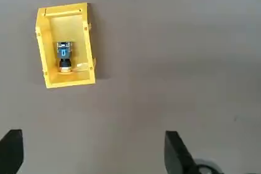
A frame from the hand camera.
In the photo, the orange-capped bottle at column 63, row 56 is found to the left of the gripper.
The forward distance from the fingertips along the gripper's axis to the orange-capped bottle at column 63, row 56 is 0.409 metres.
